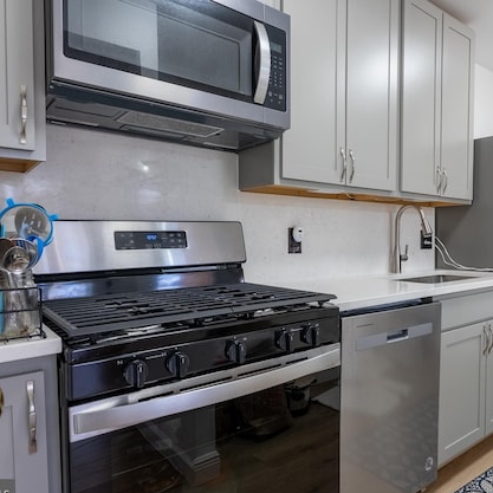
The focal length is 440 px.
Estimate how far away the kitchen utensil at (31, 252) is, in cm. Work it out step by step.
Endpoints: (16, 237), (32, 268)
Physical size ≈ 7.9 cm
Size in the image = √((32 - 16)² + (268 - 237)²) = 35 px
Depth = focal length · physical size / size in the image = 440 · 7.9 / 35 = 99.3 cm
